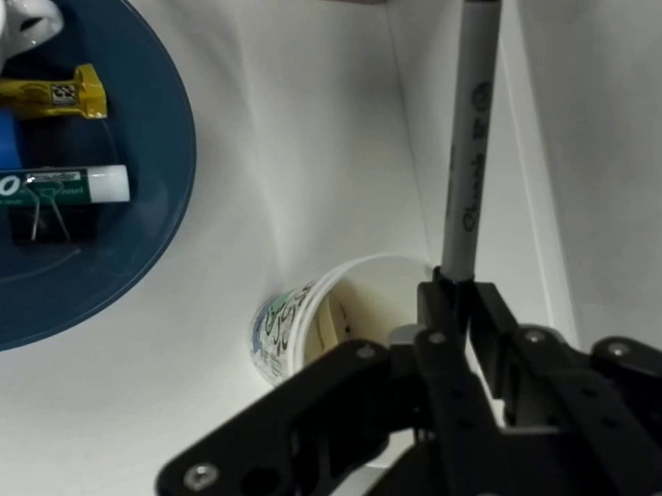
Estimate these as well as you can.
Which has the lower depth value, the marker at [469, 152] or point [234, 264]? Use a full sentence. Looking at the marker at [469, 152] and point [234, 264], the camera sits closer to the marker at [469, 152].
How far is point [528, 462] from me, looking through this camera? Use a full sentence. In this image, the depth of point [528, 462] is roughly 8.4 cm.
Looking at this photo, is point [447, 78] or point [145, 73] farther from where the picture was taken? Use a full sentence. Looking at point [447, 78] and point [145, 73], the one further back is point [447, 78].
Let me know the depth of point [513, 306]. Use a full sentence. The camera is separated from point [513, 306] by 30.7 cm.
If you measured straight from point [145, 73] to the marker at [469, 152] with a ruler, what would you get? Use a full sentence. From point [145, 73] to the marker at [469, 152] it is 16.7 cm.
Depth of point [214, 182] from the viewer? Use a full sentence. Point [214, 182] is at a depth of 30.4 cm.
